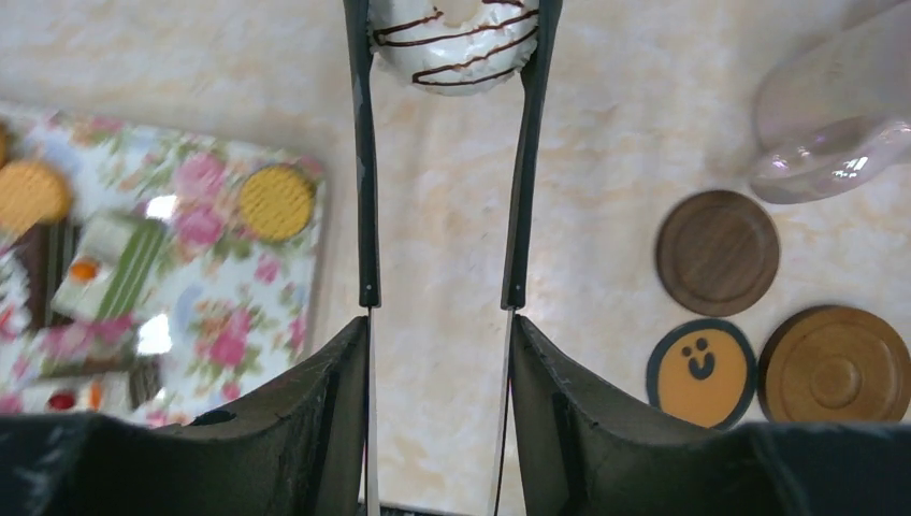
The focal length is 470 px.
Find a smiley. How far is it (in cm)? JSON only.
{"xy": [700, 371], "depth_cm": 33.6}
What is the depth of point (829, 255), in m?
0.34
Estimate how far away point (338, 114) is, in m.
0.32
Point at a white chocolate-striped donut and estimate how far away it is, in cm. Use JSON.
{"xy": [453, 59], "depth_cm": 15.3}
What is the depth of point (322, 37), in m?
0.32
